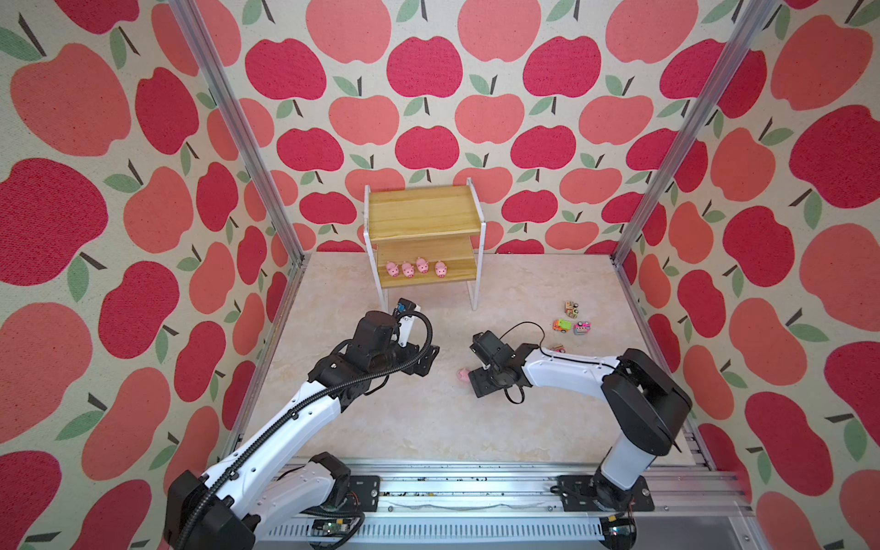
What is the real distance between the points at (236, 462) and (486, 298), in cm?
82.1
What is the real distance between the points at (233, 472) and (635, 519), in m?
0.79
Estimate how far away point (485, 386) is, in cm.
82.7
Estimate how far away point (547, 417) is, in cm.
86.2
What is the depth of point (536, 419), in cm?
86.7
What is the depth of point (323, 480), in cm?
61.7
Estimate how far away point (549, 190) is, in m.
1.07
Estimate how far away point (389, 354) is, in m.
0.65
